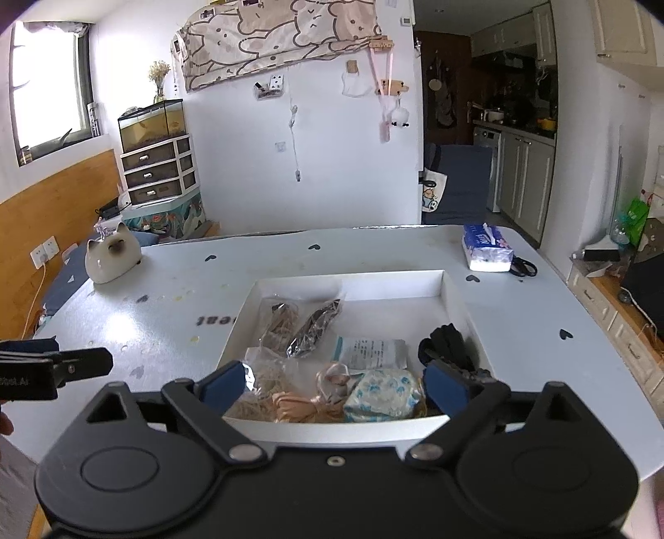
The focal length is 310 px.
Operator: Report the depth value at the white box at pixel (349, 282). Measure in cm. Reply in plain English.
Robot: I'd say 51.1 centimetres.
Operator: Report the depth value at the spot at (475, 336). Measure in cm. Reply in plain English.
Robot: Looks like 36.7 centimetres.
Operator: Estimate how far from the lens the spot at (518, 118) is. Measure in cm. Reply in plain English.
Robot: Its depth is about 233.5 centimetres.
